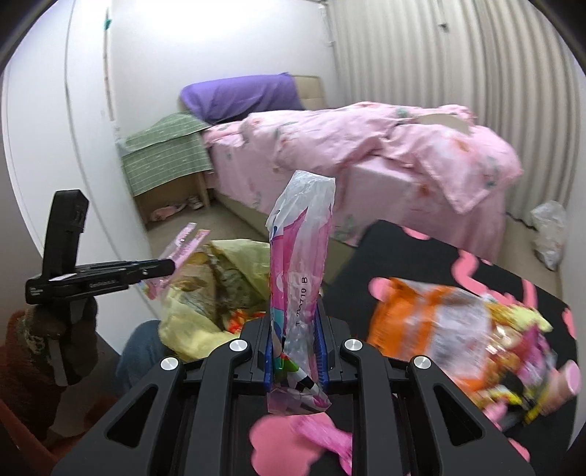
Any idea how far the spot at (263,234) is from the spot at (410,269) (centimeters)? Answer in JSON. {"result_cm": 112.4}
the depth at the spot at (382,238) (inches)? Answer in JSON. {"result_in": 15.2}
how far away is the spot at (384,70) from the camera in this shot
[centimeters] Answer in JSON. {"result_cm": 173.9}
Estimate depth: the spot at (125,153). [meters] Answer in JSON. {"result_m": 1.133}
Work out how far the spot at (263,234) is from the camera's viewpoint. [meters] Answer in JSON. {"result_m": 1.378}
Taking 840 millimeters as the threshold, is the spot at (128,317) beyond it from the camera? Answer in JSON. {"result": false}
